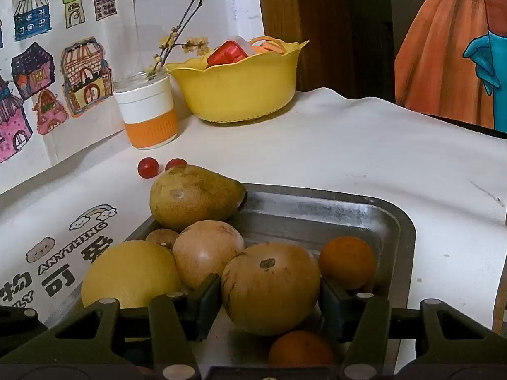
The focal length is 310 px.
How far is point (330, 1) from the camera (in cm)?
51.3
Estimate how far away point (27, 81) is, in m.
0.28
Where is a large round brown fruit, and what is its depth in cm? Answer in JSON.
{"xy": [272, 281], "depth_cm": 12.7}
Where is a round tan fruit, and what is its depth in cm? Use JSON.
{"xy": [134, 271], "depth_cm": 14.7}
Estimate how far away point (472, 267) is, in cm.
16.8
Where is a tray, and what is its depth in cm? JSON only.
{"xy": [306, 217], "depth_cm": 23.7}
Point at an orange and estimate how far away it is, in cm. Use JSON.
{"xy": [348, 260], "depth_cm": 16.6}
